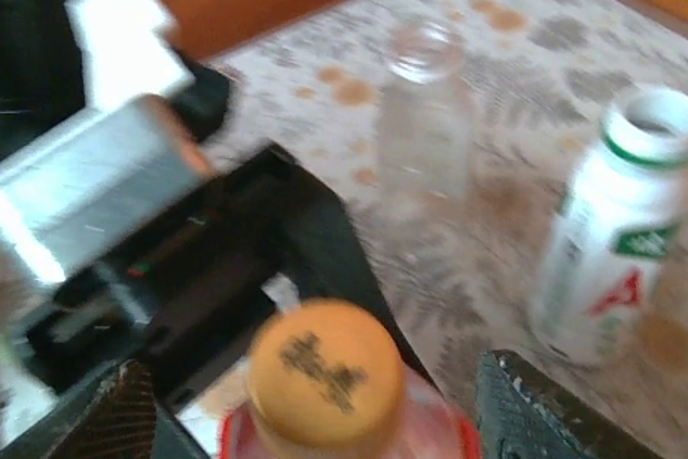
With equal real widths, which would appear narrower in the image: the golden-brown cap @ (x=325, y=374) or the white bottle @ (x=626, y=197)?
the white bottle
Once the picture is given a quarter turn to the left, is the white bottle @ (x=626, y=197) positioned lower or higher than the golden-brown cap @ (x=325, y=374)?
higher
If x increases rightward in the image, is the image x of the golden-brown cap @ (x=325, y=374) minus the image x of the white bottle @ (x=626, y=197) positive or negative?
negative
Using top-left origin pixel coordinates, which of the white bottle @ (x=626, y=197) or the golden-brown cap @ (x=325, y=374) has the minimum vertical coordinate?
the white bottle
